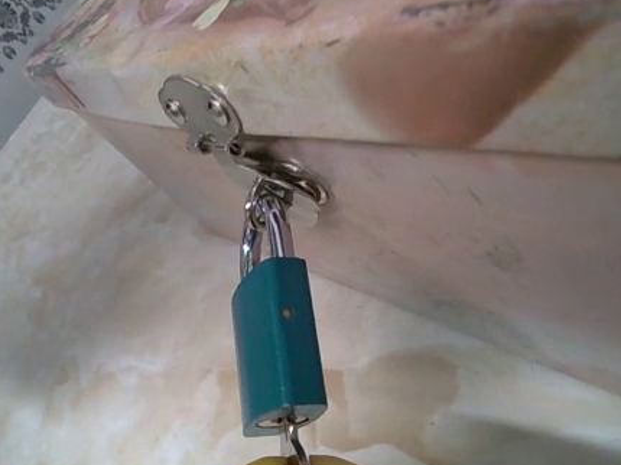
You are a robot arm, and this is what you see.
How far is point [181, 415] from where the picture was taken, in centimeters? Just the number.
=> 16.8
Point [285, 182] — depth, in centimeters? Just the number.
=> 9.8
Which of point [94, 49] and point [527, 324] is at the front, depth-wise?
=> point [527, 324]
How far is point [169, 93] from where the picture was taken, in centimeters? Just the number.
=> 10.0
